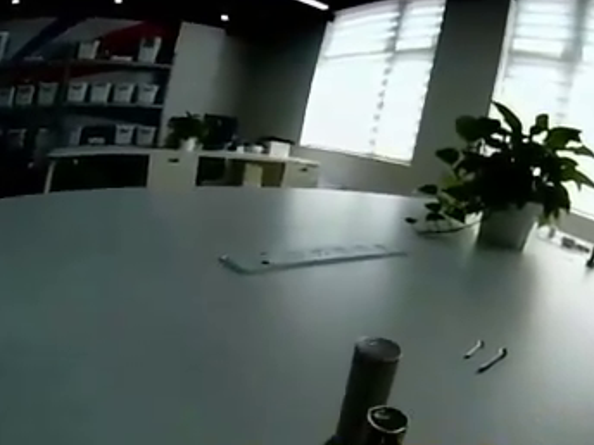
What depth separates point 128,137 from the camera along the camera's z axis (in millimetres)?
4535

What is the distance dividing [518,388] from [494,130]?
28.40 inches

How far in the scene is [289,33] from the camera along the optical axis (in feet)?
15.571

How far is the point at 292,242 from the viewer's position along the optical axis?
52.2 cm

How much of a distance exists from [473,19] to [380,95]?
47.69 inches

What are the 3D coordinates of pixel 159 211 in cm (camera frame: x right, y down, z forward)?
(-24.6, -2.8, 62.4)

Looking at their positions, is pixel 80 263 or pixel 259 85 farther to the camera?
pixel 259 85

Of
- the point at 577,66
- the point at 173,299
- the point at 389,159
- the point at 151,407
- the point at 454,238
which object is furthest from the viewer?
the point at 389,159

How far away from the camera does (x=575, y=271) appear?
674mm

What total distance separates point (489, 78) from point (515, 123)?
206.3 cm

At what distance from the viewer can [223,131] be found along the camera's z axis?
3713mm

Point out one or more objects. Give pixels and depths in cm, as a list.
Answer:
- tall pin [366,378]: 13.4 cm

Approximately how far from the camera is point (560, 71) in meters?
1.955

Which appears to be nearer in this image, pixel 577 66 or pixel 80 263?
pixel 80 263

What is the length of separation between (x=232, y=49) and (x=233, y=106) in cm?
93.8

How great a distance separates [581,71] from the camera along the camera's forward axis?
1825 millimetres

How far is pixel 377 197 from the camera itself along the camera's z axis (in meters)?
1.253

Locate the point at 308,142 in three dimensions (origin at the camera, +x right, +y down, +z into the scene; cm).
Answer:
(11.1, -96.5, 433.3)
